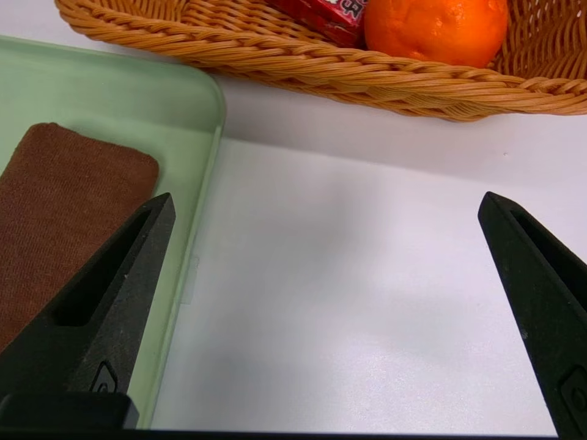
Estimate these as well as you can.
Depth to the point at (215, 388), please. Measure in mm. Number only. 242
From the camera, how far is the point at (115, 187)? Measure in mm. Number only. 225
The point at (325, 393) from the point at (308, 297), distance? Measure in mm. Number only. 59
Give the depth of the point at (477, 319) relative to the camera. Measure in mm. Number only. 249
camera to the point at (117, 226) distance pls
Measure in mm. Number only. 227
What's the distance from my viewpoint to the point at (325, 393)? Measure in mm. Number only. 241
